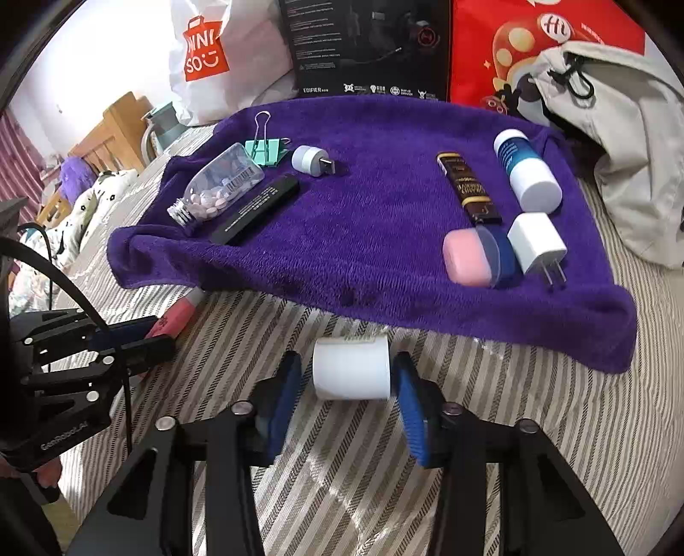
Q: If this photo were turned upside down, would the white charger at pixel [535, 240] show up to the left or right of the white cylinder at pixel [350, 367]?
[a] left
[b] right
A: [a]
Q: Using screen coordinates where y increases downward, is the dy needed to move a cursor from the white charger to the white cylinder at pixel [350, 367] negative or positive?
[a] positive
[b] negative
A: [a]
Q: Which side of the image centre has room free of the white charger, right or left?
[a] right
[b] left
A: [b]
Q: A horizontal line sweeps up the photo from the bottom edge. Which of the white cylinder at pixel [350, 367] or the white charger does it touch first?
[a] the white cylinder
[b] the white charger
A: [a]
